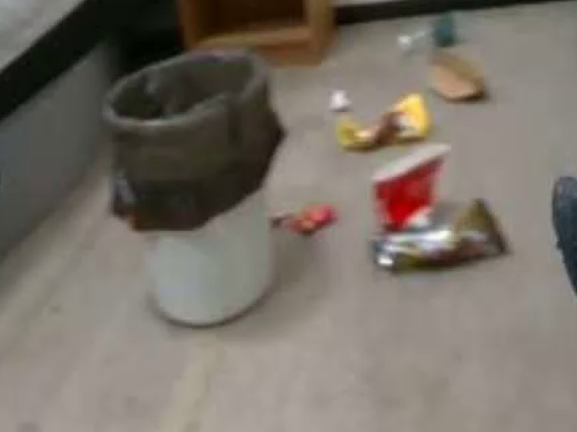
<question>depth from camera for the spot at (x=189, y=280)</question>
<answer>About 97.7cm.</answer>
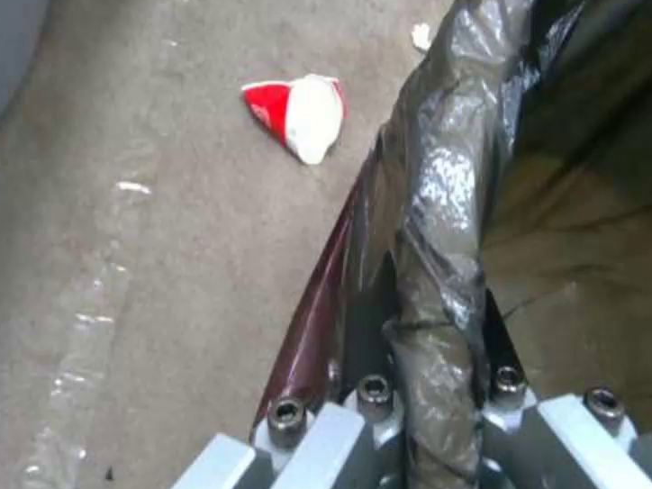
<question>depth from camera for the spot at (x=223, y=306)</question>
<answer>About 53.3cm.</answer>
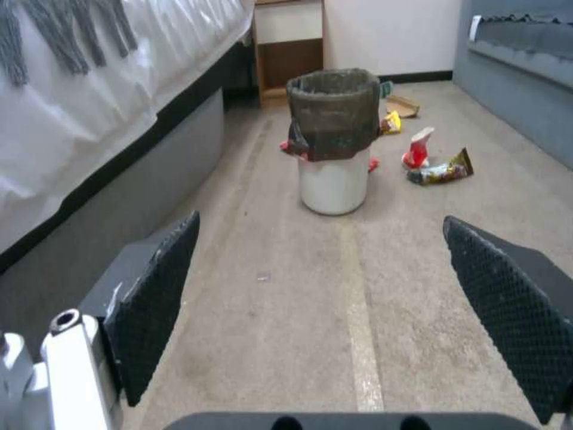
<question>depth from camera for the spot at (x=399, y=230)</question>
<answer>About 76.5cm.</answer>
